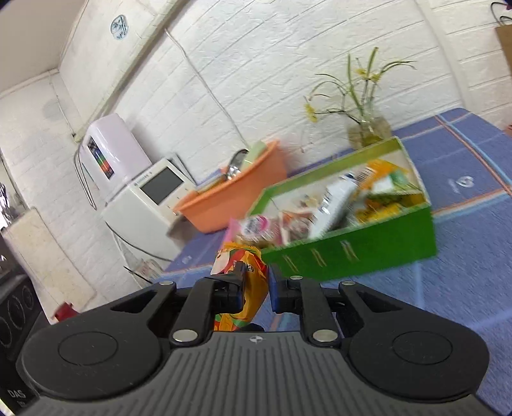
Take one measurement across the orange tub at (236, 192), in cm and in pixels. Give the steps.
Physical span ≈ 31.1 cm
Opposite edges: (190, 221), (284, 162)
Span in the image = √((284 - 190)² + (221 - 162)²) = 111 px
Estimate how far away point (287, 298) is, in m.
0.090
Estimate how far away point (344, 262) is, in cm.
24.6
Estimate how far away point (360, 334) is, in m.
0.053
